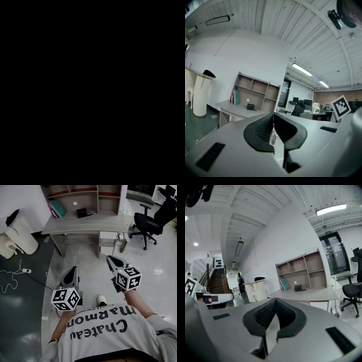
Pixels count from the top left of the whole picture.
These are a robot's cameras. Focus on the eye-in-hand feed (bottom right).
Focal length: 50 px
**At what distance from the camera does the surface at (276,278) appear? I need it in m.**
Its depth is about 1.355 metres.

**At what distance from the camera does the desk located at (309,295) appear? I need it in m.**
Its depth is about 0.565 metres.

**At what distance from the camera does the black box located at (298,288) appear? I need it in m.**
Its depth is about 0.778 metres.

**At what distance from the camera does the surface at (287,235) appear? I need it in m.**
Its depth is about 0.968 metres.

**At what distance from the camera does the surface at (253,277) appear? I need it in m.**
Its depth is about 2.365 metres.

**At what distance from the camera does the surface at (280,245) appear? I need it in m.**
Its depth is about 1.138 metres.

